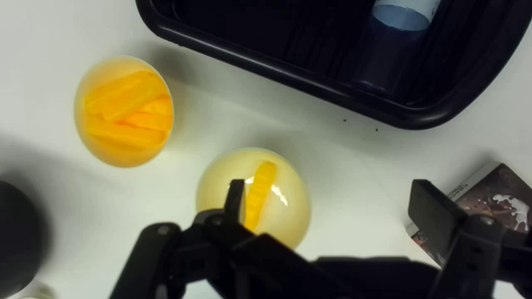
The distance from the camera to the single yellow stick is 21.8 centimeters.
Seen from the camera, the small brown box lies at a depth of 20.2 centimeters.
A grasp on the fuller cup requires a jaw opening of about 7.6 centimeters.
